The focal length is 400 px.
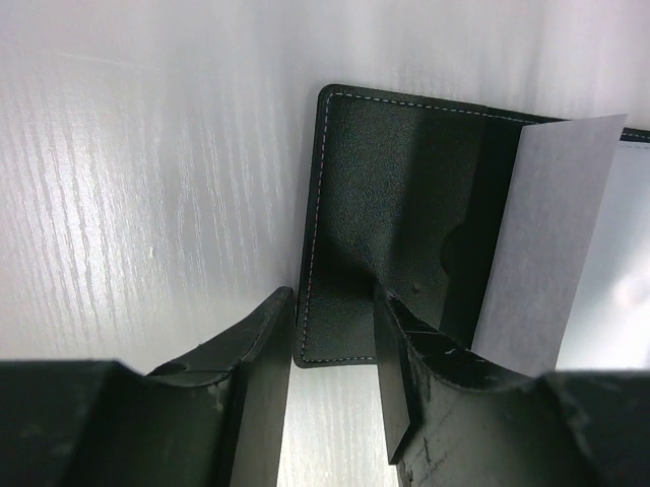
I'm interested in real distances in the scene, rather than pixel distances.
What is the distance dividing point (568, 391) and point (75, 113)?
0.143m

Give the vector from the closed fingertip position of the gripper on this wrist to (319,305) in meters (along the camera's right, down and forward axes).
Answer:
(-0.005, 0.004, 0.002)

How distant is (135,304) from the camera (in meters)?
0.142

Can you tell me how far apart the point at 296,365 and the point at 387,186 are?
0.265 feet

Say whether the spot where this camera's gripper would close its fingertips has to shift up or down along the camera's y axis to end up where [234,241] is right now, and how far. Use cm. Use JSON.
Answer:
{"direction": "up", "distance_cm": 2.0}

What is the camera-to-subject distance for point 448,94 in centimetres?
14.1

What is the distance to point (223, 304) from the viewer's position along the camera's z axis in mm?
148

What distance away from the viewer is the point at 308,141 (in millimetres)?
137

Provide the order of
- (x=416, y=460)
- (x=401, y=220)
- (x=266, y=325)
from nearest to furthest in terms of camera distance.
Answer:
(x=416, y=460) → (x=266, y=325) → (x=401, y=220)

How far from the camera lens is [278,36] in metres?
0.126

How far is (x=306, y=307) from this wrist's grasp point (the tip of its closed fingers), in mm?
11

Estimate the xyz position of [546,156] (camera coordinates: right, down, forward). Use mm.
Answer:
(73, -29, 132)

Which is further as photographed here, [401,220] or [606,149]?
[401,220]

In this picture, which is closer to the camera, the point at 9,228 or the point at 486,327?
the point at 9,228

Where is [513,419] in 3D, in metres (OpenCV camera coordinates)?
(0.019, 0.018, 0.040)

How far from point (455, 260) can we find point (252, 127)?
9.2cm

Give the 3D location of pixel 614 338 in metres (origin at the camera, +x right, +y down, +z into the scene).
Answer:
(0.138, 0.046, 0.190)

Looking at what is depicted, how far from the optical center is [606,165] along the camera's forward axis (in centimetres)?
10.8

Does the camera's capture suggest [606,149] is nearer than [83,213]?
Yes

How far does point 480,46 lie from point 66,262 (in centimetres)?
16.2

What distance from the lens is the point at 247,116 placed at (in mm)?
131

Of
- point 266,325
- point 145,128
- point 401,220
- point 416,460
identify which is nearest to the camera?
point 416,460

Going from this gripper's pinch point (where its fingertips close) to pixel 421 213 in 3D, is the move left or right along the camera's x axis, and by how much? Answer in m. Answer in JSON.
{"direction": "right", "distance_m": 0.033}

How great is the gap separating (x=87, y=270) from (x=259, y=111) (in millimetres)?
80

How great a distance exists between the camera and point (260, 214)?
141 millimetres

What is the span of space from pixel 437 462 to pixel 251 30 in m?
0.126

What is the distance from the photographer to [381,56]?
13.3 cm
